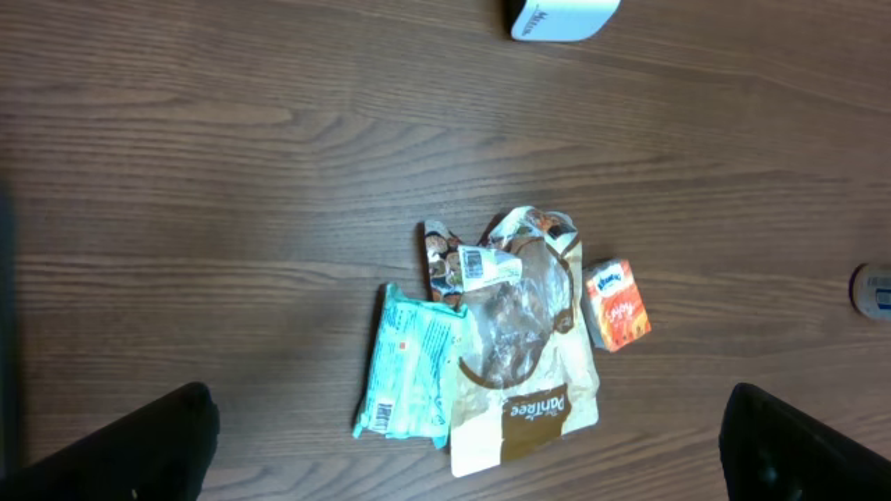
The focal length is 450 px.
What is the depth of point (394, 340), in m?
0.36
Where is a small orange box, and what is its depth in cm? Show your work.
Pixel: (617, 319)
Edges: (599, 266), (624, 344)
Span in the image = √((624 − 599)² + (344 − 266)²) = 82 px
True span ≈ 7.7 cm
Depth = focal length × true span / span in the image = 450 × 7.7 / 82 = 42.3 cm
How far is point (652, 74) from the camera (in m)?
0.46
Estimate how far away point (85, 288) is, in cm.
32.2
